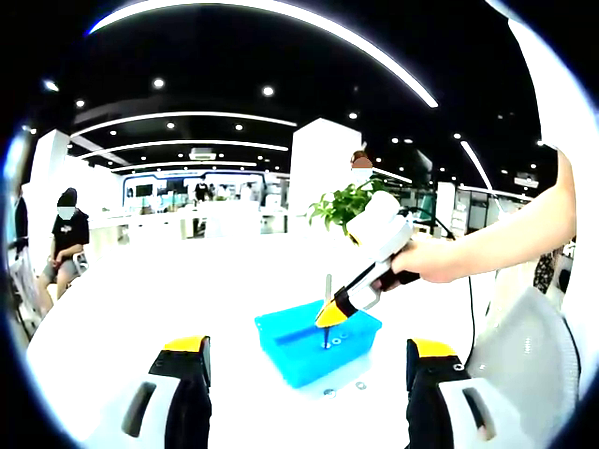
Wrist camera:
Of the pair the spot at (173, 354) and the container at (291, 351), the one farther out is the container at (291, 351).
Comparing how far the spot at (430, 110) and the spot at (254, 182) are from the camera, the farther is the spot at (254, 182).
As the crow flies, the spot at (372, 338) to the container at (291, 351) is 5.1in.
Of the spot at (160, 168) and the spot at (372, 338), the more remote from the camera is the spot at (160, 168).
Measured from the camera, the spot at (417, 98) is 79.1in away.
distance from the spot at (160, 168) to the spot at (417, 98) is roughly 236.9in
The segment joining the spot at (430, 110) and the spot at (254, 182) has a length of 173.2in.
